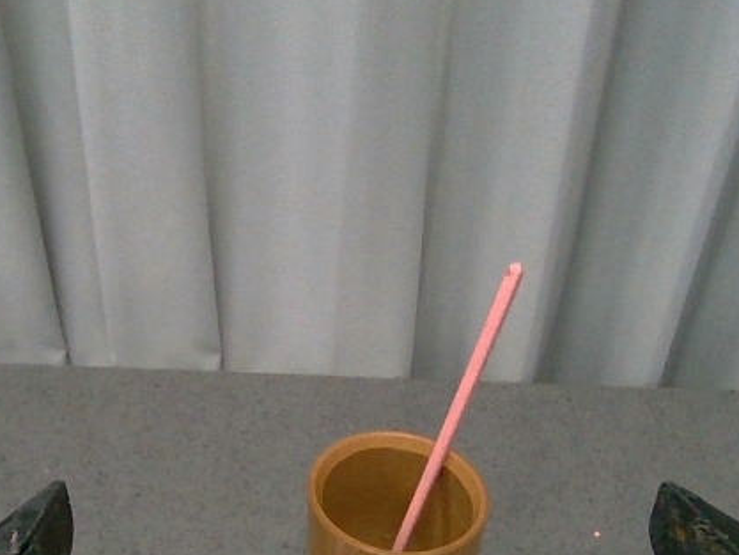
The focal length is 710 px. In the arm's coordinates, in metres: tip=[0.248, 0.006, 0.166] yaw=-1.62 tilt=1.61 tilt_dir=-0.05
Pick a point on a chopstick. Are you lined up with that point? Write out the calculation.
Chopstick: at (458, 403)
Spot straight below the gripper: below the image
Offset right in the image ≈ 0.066 m
Offset up in the image ≈ 0.200 m
Image right, in the arm's axes = (cos(yaw), sin(yaw)) = (cos(-1.62), sin(-1.62)) = (-0.049, -0.999)
Image up, in the arm's axes = (-sin(yaw), cos(yaw)) = (0.999, -0.049)
Move = offset right · image right + offset up · image up = 0.066 · (-0.049, -0.999) + 0.200 · (0.999, -0.049) = (0.197, -0.076) m
Target = tip + move = (0.248, 0.006) + (0.197, -0.076) = (0.445, -0.070) m
Length of the move = √(0.197² + (-0.076)²) = 0.211 m
Lined up (within 0.02 m)? 0.211 ≥ 0.02, so no
